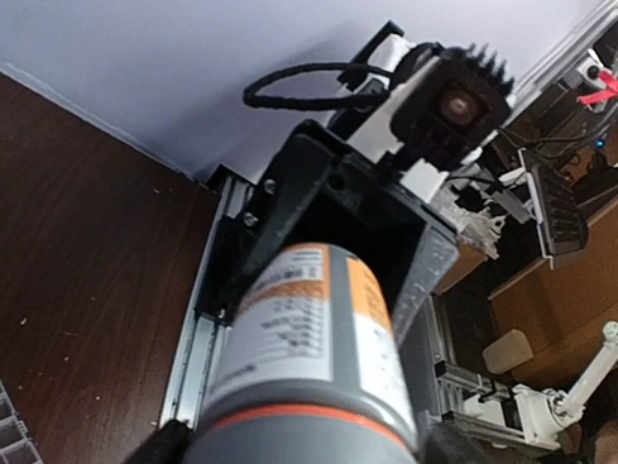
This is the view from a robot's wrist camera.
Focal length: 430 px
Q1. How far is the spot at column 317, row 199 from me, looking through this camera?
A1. 20.5 cm or so.

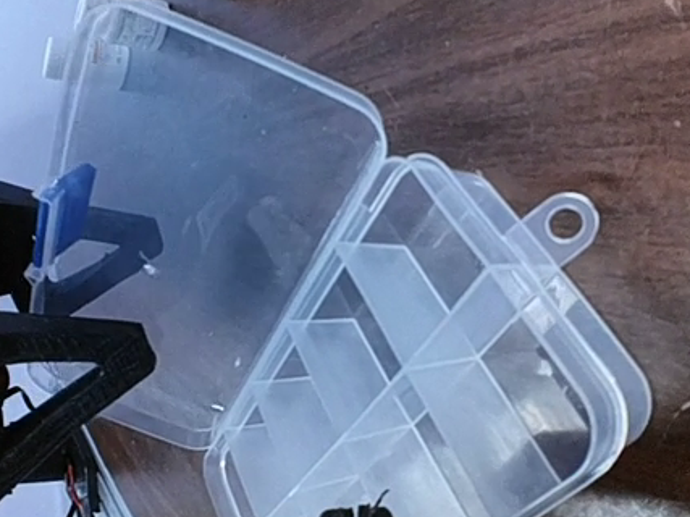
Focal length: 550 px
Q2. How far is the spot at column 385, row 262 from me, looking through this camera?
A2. 11.5 cm or so.

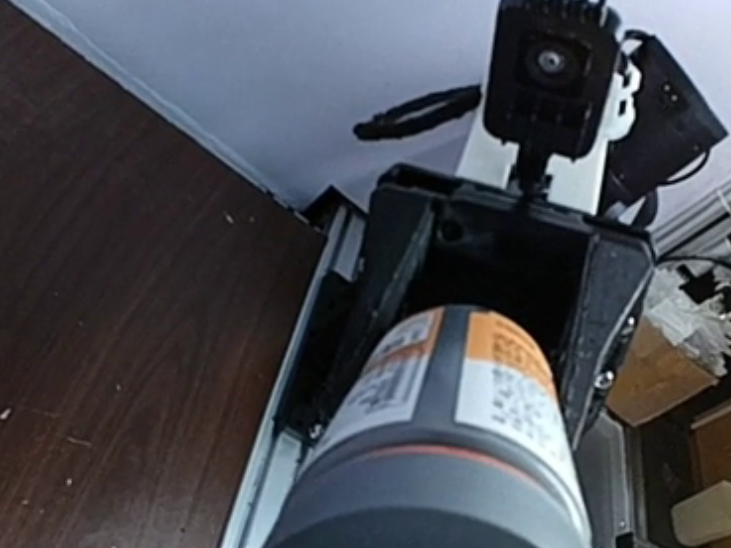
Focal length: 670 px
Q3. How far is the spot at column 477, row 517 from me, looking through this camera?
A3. 7.4 cm or so.

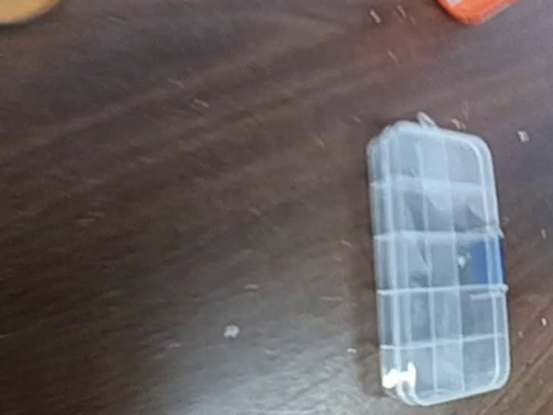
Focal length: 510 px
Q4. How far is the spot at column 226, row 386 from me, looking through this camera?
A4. 18.8 cm or so.

